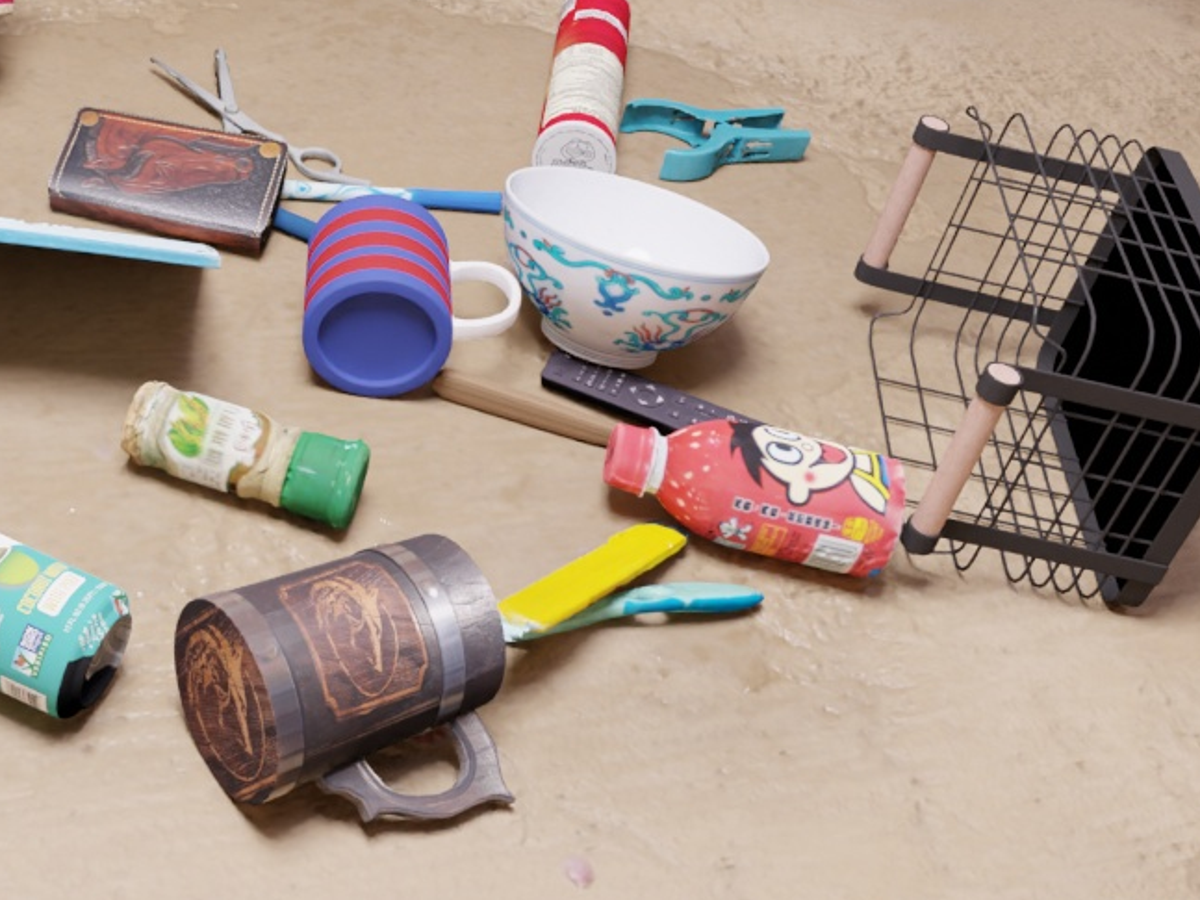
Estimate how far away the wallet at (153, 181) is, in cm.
95.2
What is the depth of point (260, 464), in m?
0.762
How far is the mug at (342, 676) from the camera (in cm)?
66.7
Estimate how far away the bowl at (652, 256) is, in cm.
91.2
